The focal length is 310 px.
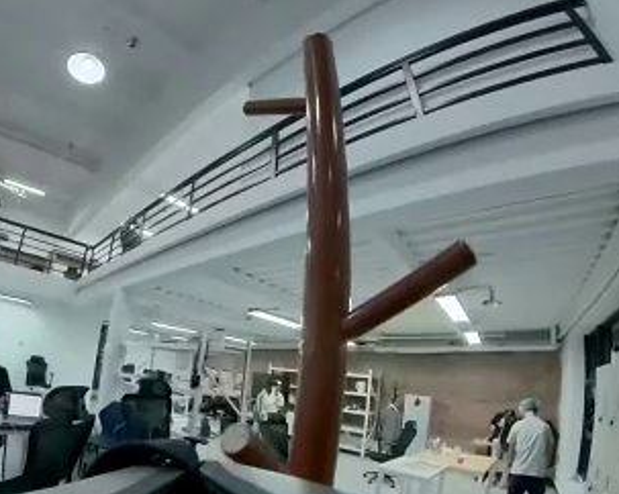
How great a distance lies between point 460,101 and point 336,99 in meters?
2.264

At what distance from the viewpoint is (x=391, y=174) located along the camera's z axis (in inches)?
79.67

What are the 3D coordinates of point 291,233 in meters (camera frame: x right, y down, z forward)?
(-0.133, -0.101, 2.357)

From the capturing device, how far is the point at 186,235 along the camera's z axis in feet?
10.013

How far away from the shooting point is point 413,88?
2.318 metres

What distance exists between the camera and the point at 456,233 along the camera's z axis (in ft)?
8.948

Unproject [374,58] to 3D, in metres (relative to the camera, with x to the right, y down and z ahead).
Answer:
(0.645, -1.662, 2.736)

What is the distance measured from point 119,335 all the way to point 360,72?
13.543ft

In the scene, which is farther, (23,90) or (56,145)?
(56,145)

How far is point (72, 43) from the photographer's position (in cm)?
329.8

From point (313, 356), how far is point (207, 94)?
180.82 inches

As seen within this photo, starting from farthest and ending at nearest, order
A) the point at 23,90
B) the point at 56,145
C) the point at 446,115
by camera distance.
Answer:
the point at 56,145
the point at 23,90
the point at 446,115

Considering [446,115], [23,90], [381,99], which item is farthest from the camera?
[23,90]

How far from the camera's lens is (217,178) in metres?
3.337

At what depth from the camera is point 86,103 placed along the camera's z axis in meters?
4.180

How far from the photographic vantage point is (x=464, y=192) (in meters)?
1.782

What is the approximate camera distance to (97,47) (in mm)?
3500

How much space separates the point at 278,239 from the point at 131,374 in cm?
269.8

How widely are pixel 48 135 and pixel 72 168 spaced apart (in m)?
0.903

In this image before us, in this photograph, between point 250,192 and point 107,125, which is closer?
point 250,192

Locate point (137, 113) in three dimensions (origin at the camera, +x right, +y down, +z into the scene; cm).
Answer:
(-270.9, -241.0, 461.8)

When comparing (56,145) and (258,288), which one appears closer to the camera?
(258,288)

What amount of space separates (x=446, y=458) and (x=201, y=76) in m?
6.227
